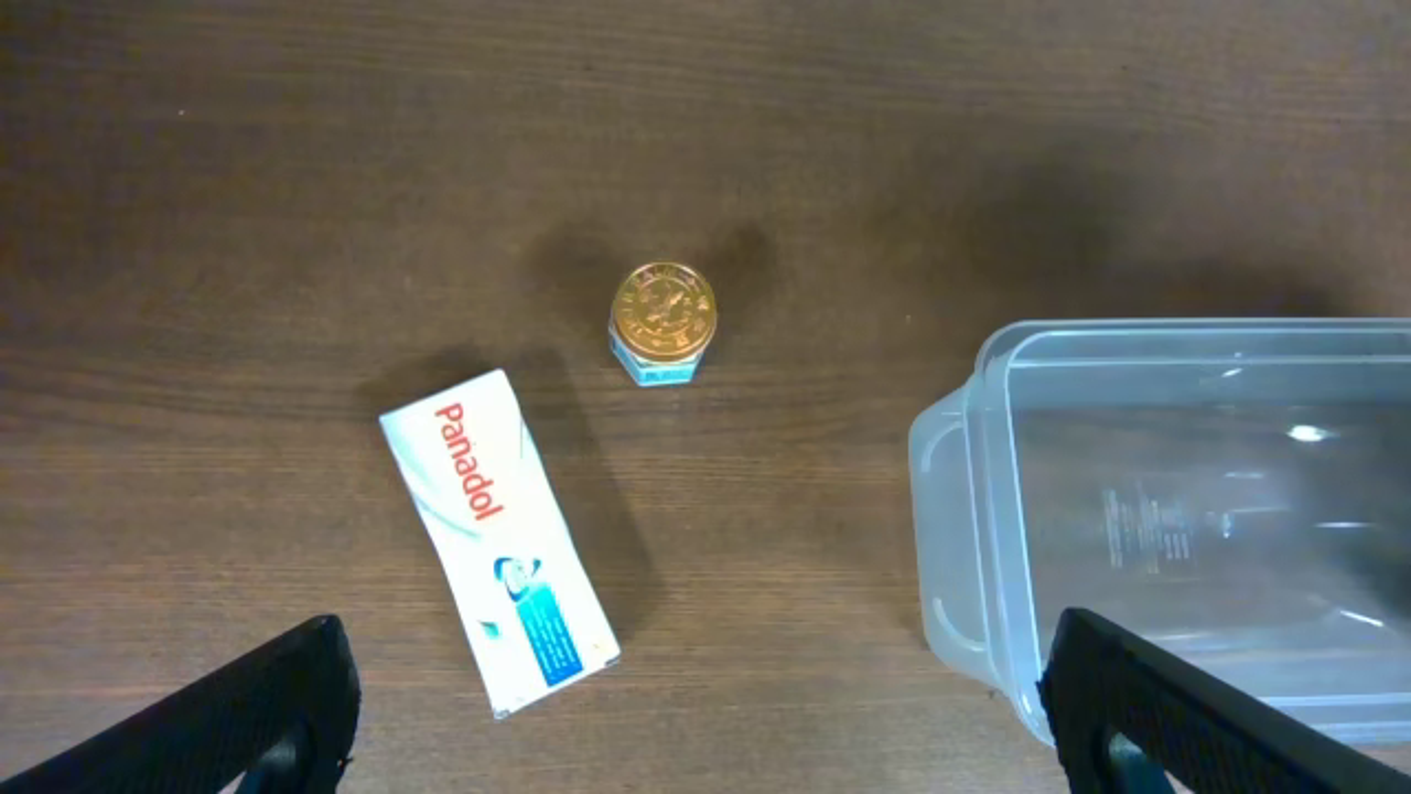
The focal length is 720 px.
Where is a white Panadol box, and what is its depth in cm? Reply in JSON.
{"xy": [497, 541], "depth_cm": 26.5}
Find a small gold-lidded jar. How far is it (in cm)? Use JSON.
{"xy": [664, 320], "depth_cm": 27.1}
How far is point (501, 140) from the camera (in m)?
0.337
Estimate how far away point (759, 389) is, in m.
0.322
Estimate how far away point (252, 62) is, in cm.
33.3
